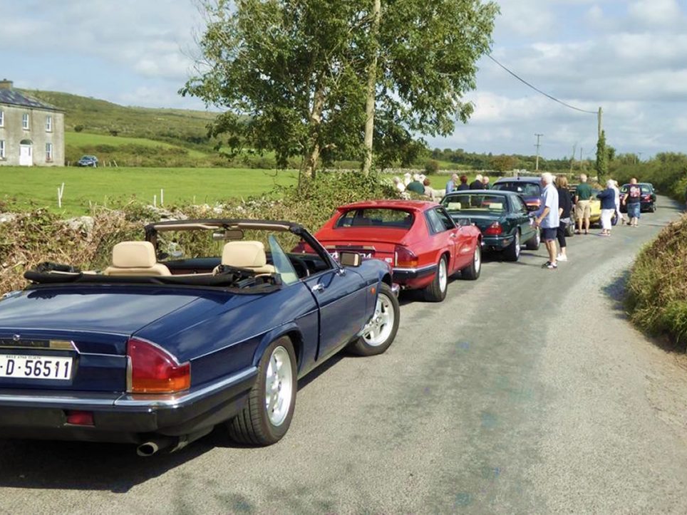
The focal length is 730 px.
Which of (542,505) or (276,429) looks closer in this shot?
(542,505)

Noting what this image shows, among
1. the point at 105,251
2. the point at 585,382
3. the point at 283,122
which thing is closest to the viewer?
the point at 585,382

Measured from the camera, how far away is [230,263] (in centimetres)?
515

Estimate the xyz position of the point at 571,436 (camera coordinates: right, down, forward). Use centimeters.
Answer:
(156, 122, 499)

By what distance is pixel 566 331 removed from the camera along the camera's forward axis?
8617 mm

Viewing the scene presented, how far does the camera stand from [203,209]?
12524 mm

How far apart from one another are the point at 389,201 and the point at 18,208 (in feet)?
16.7

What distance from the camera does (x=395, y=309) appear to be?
756cm

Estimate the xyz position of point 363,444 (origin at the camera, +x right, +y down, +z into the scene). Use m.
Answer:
(0.13, 1.22, 4.77)

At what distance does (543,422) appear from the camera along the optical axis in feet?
17.3

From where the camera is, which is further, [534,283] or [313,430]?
[534,283]

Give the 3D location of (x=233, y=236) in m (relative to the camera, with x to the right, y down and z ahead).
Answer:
(-0.88, -0.16, 5.81)

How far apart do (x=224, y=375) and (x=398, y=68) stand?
19588 mm

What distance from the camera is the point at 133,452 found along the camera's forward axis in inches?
183

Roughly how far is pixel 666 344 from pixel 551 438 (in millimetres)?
3801

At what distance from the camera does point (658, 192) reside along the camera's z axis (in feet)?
220

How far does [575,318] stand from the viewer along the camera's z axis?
950cm

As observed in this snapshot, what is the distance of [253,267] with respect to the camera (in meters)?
5.21

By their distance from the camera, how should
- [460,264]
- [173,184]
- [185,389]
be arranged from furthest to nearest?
1. [173,184]
2. [460,264]
3. [185,389]

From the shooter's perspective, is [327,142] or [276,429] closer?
[276,429]

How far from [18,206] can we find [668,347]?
25.9 feet

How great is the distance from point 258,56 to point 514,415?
15981 mm

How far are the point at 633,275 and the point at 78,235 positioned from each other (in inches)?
310
